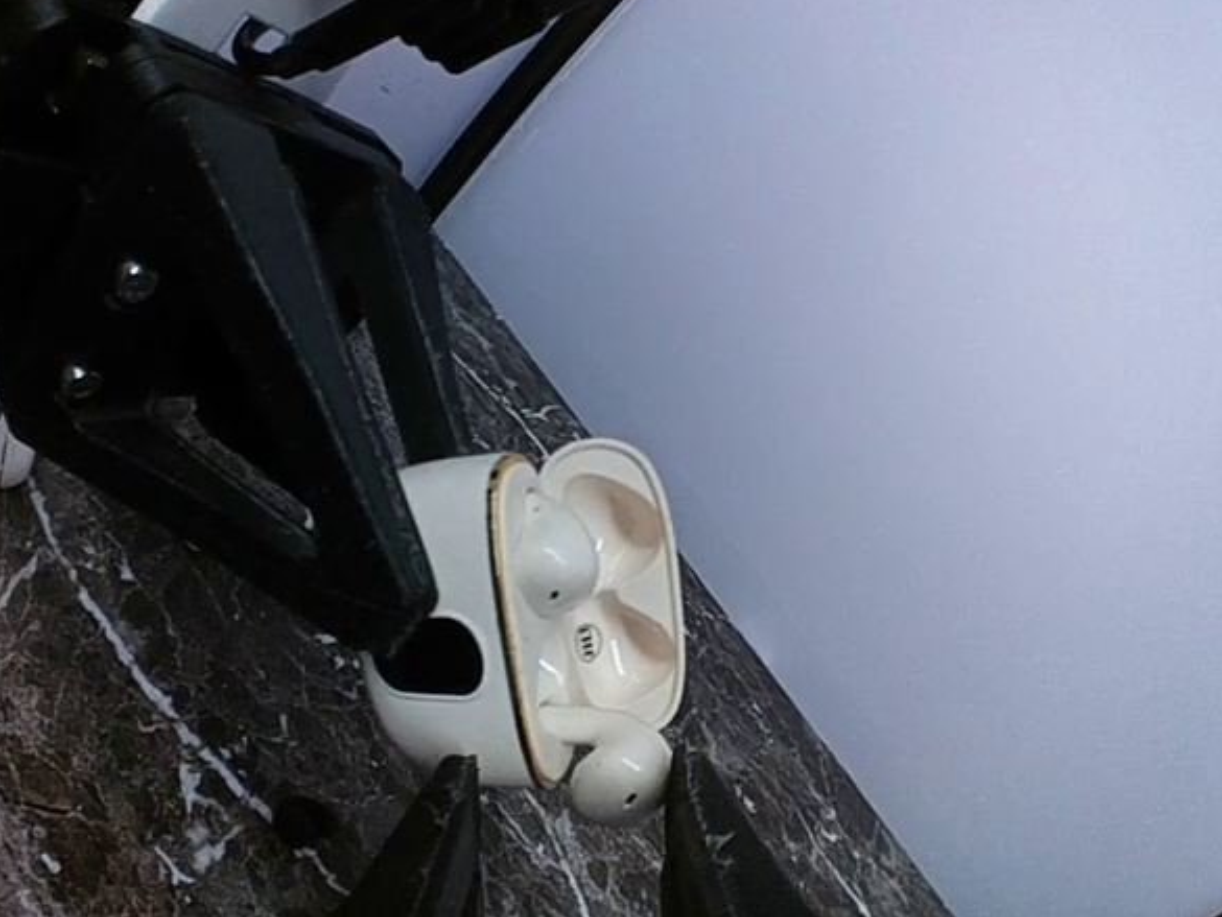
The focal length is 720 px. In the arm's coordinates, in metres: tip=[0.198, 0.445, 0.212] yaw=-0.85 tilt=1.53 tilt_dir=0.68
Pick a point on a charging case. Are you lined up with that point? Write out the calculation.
Charging case: at (466, 690)
Where the gripper would land if lowered straight down: (571, 784)
Error right in the image ≈ -0.019 m
Error up in the image ≈ 0.009 m
Image right, in the arm's axes = (cos(yaw), sin(yaw)) = (cos(-0.85), sin(-0.85)) = (0.660, -0.751)
Image up, in the arm's axes = (-sin(yaw), cos(yaw)) = (0.751, 0.660)
Move = error right · image right + error up · image up = -0.019 · (0.660, -0.751) + 0.009 · (0.751, 0.660) = (-0.006, 0.020) m
Target = tip + move = (0.198, 0.445) + (-0.006, 0.020) = (0.192, 0.465) m
Distance to move = √((-0.006)² + 0.020²) = 0.021 m
Lined up (within 0.02 m)? 0.021 ≥ 0.02, so no
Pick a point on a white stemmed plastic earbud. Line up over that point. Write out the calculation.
White stemmed plastic earbud: at (619, 784)
Where the gripper would land if lowered straight down: (571, 784)
Error right in the image ≈ 0.006 m
Error up in the image ≈ 0.001 m
Image right, in the arm's axes = (cos(yaw), sin(yaw)) = (cos(-0.85), sin(-0.85)) = (0.660, -0.751)
Image up, in the arm's axes = (-sin(yaw), cos(yaw)) = (0.751, 0.660)
Move = error right · image right + error up · image up = 0.006 · (0.660, -0.751) + 0.001 · (0.751, 0.660) = (0.005, -0.004) m
Target = tip + move = (0.198, 0.445) + (0.005, -0.004) = (0.203, 0.441) m
Distance to move = √(0.005² + (-0.004)²) = 0.006 m
Lined up before the move (within 0.02 m)? 0.006 < 0.02, so yes
